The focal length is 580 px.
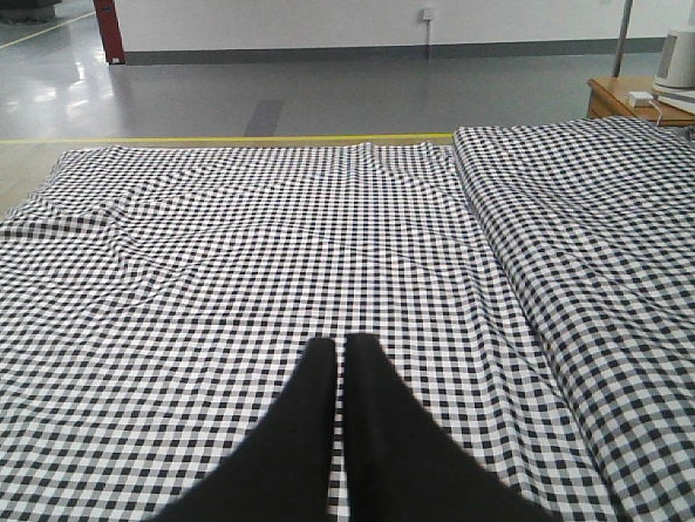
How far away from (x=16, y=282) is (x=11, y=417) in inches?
13.26

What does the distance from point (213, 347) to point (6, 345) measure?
300 mm

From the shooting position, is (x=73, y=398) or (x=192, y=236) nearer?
(x=73, y=398)

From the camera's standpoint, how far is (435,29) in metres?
4.094

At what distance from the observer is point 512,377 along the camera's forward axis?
74.5 cm

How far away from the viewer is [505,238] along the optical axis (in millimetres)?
972

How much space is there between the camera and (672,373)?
0.634m

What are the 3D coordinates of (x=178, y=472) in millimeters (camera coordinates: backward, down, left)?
(-636, 225, 180)

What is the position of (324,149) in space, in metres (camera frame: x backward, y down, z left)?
(-1.467, -0.284, 0.059)

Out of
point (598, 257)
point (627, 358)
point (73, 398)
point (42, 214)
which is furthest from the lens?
point (42, 214)

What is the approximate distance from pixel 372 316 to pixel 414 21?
3.692 m

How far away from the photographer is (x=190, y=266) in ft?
3.245

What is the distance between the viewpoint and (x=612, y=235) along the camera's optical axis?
0.907 m

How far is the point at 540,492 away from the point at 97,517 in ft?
1.460

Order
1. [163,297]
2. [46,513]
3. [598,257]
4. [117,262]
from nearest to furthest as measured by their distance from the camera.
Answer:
[46,513] < [598,257] < [163,297] < [117,262]

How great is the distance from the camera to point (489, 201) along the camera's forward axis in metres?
1.083

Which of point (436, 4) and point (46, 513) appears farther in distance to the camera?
point (436, 4)

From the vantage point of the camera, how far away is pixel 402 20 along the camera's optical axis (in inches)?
160.22

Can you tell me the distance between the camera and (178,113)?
10.976 ft

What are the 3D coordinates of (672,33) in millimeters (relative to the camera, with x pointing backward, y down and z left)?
(-1707, -674, -959)

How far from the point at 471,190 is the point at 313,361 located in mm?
1098

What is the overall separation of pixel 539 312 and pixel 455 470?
76.9 centimetres

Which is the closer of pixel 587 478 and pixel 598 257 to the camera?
pixel 587 478
